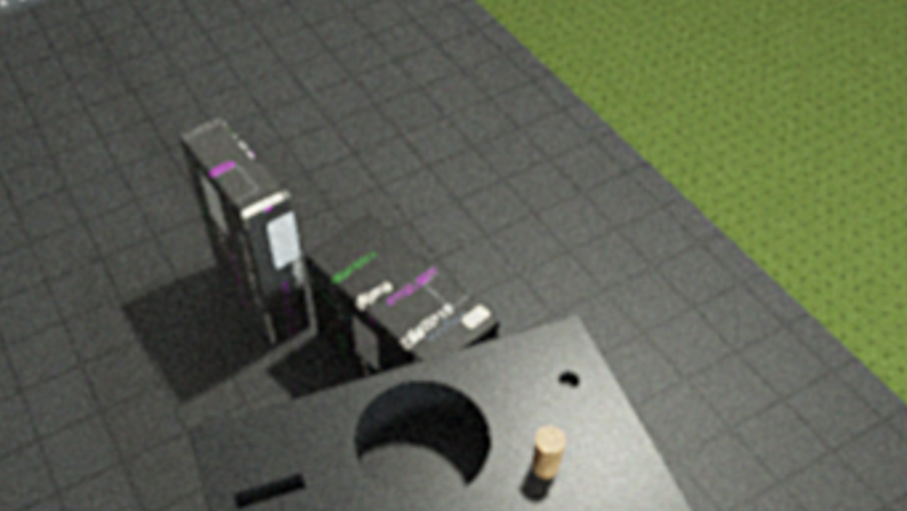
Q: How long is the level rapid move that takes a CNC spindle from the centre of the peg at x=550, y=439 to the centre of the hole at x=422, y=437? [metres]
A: 0.05
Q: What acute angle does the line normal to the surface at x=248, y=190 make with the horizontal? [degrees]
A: 89
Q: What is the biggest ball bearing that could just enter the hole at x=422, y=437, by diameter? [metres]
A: 0.05
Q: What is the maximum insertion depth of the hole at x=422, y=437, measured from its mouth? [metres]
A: 0.03
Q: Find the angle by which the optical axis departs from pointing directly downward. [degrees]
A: 41
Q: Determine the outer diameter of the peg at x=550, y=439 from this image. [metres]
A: 0.01
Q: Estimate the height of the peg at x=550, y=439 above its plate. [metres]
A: 0.02
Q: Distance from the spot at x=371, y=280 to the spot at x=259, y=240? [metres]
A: 0.05
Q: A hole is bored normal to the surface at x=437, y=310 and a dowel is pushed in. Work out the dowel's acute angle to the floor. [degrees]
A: 90
